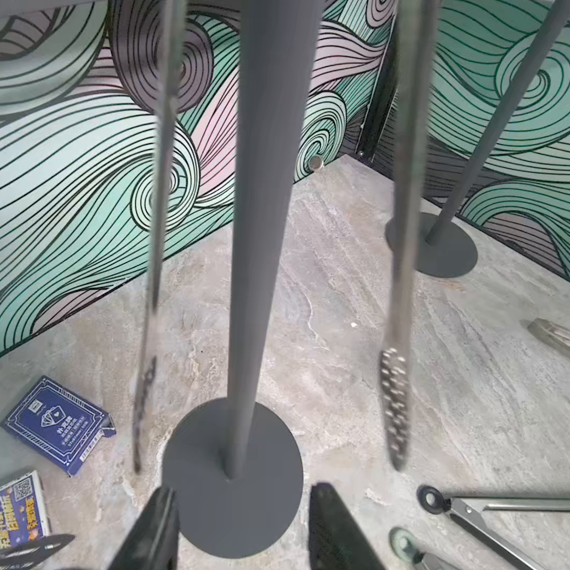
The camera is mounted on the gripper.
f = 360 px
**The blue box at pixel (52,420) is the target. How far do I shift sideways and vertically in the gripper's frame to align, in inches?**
It's 7.7 inches to the left and 7.4 inches down in the gripper's frame.

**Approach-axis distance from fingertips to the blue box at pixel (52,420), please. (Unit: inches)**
8.3 inches or so.

